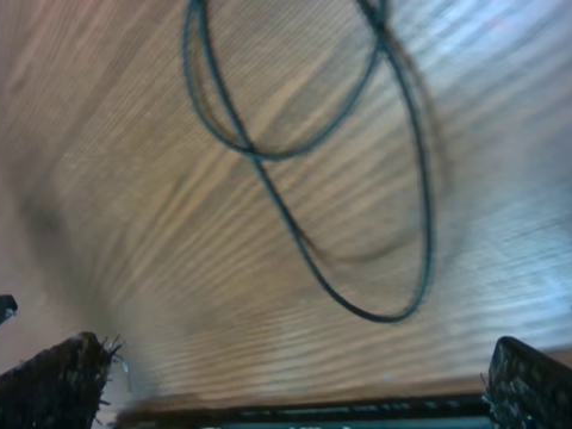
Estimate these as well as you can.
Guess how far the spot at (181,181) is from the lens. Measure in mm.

about 284 millimeters

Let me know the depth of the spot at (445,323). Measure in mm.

about 212 millimeters

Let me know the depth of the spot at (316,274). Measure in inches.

about 9.8 inches

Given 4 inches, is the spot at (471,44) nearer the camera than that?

no

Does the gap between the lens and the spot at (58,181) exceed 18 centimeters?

yes

